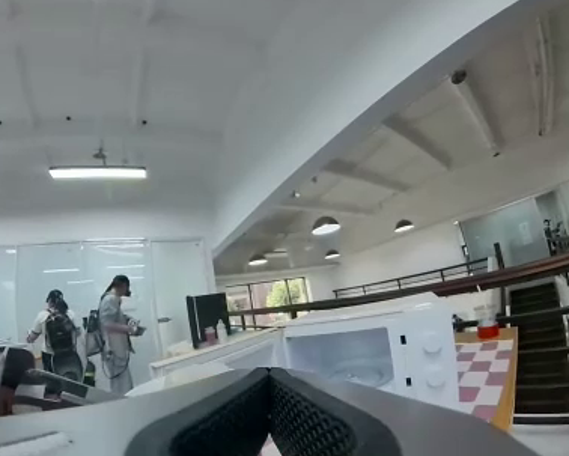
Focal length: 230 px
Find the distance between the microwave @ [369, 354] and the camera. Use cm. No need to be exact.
67
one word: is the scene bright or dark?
Bright
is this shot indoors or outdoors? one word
Indoors
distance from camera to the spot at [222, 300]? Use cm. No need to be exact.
229
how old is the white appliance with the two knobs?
Can't tell its age from a photo.
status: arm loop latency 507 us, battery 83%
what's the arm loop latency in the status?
507 us
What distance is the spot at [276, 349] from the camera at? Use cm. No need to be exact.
57
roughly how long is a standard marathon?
A marathon is about 42.2 km long.
